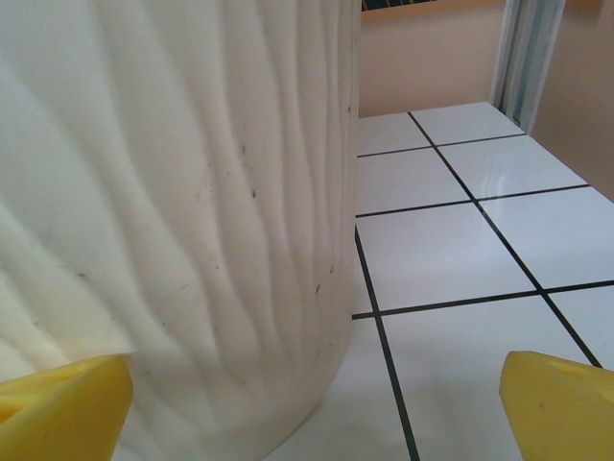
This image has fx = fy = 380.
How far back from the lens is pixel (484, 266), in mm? about 249mm
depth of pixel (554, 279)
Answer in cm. about 23.3cm
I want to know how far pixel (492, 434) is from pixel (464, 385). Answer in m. about 0.024m
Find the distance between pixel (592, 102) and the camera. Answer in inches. about 14.0in
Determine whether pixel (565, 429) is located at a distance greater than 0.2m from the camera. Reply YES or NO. NO
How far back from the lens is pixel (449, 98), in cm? about 47.0cm
